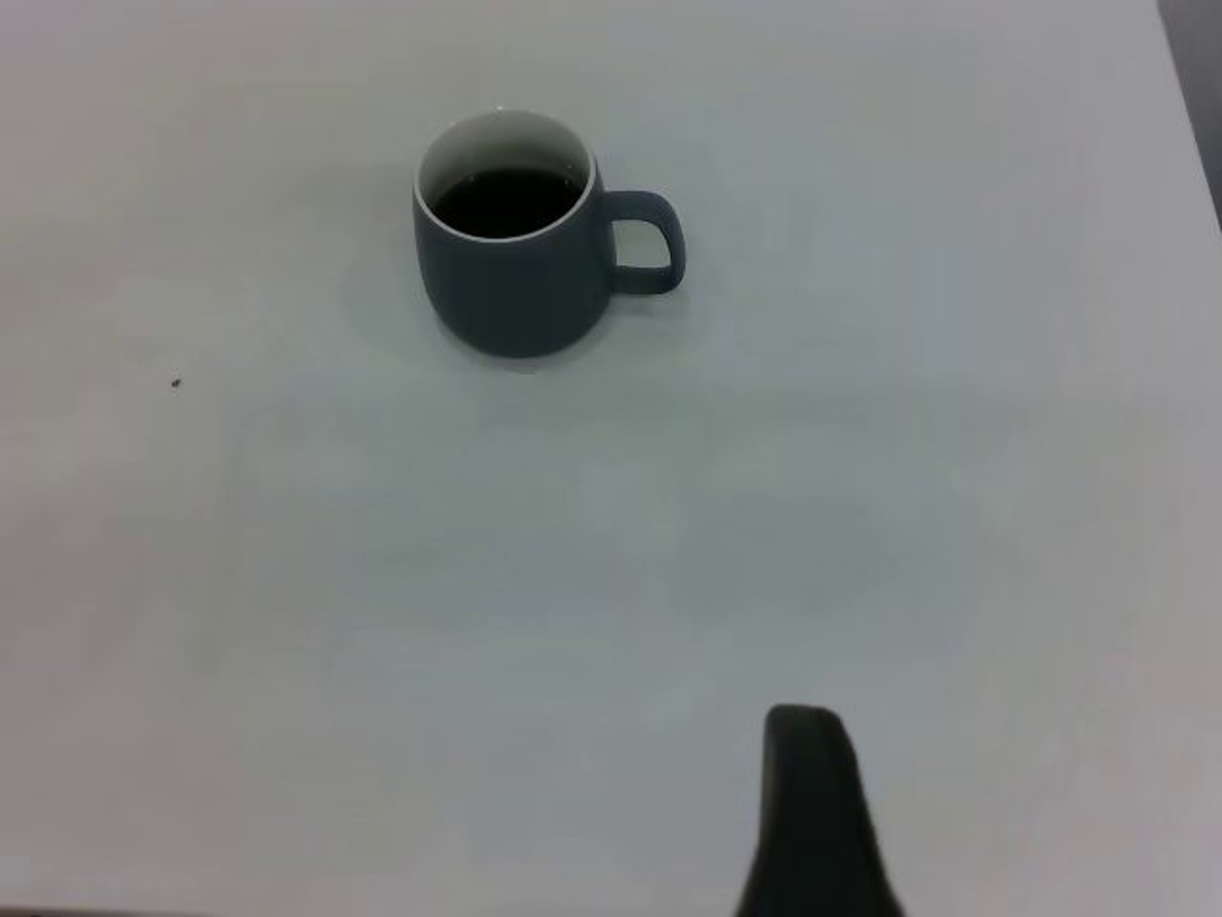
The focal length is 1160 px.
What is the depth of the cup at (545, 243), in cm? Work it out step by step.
Physical size ≈ 11.1 cm
Edge pixels: (477, 116), (591, 328)
Size in the image = √((591 − 477)² + (328 − 116)²) = 241 px
Distance = focal length × physical size / size in the image = 1160 × 11.1 / 241 = 53.4 cm
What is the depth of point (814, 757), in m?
0.110
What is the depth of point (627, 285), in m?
0.576
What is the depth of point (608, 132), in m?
0.630
